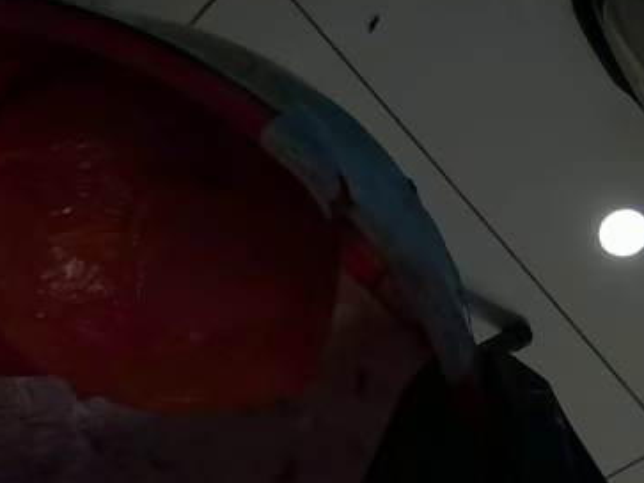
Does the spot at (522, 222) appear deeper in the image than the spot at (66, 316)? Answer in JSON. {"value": true}
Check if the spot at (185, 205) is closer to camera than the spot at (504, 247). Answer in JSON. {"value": true}
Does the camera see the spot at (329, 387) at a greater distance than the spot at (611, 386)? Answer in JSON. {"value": false}
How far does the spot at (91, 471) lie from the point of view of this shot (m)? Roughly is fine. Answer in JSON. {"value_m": 0.16}
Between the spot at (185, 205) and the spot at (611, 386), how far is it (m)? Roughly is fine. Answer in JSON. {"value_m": 0.72}
